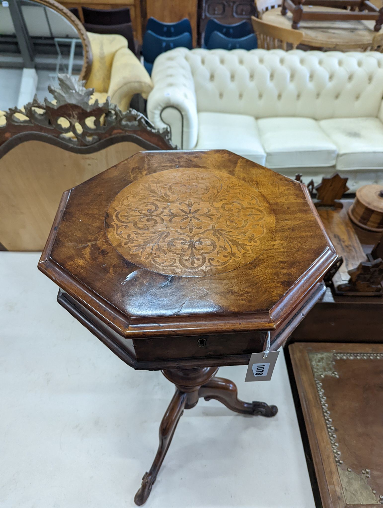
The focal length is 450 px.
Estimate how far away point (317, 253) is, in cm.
131.5
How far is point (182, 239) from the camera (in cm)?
135.1
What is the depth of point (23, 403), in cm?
204.2
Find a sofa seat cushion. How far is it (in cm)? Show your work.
Pixel: (295, 143)
Endpoints: (260, 133), (336, 154)
Size in the image = √((336 - 260)² + (154 - 133)²) = 79 px
True size ≈ 56.0 cm
Distance = focal length · true size / size in the image = 450 · 56.0 / 79 = 319.0 cm
